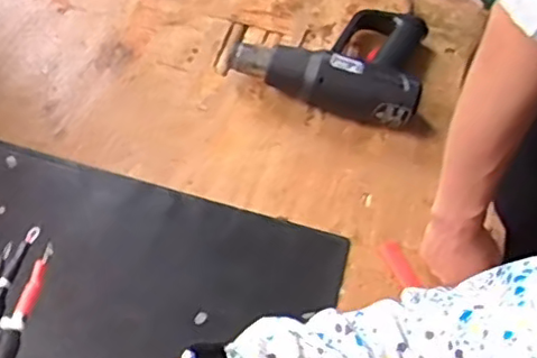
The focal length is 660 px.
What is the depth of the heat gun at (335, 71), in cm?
83.7
